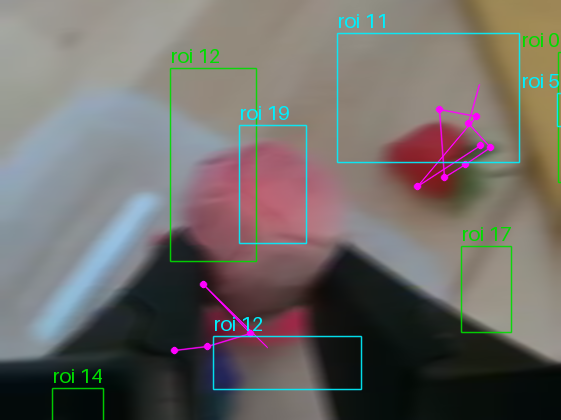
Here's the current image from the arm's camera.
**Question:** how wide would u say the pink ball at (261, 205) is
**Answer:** 2.5 cm

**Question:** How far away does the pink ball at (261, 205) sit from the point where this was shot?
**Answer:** 8.7 cm

